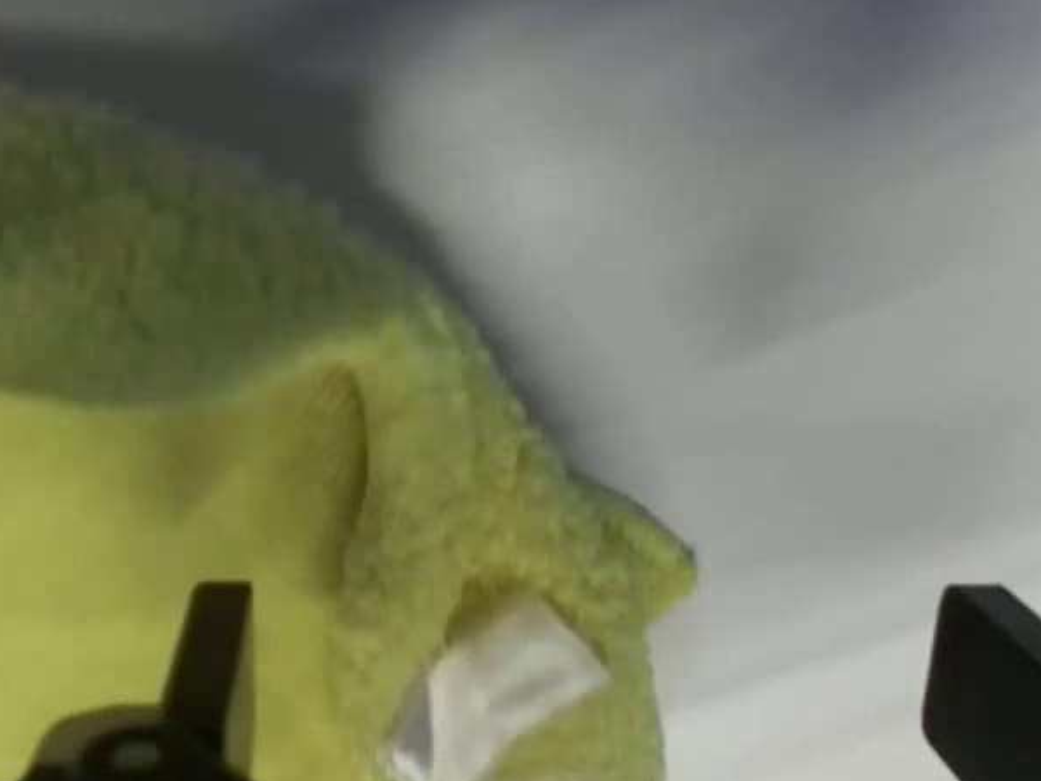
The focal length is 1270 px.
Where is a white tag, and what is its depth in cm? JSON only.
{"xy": [516, 670], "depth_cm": 17.5}
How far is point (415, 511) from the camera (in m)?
0.161
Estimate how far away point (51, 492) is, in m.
0.166
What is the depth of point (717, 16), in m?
0.160
